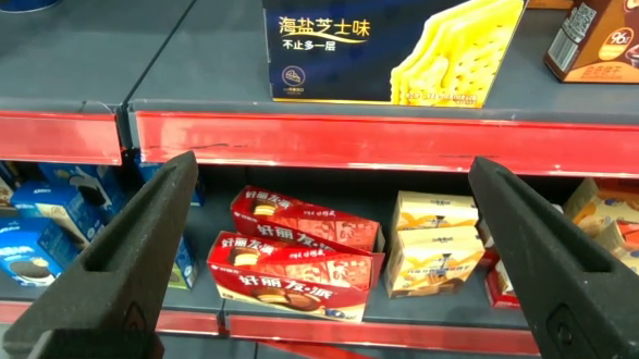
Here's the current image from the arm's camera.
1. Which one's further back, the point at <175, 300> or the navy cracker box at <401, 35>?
It's the point at <175, 300>.
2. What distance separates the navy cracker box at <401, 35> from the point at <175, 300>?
Best guess: 0.55 m.
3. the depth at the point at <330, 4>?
Looks like 0.22 m.
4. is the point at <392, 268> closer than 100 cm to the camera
yes
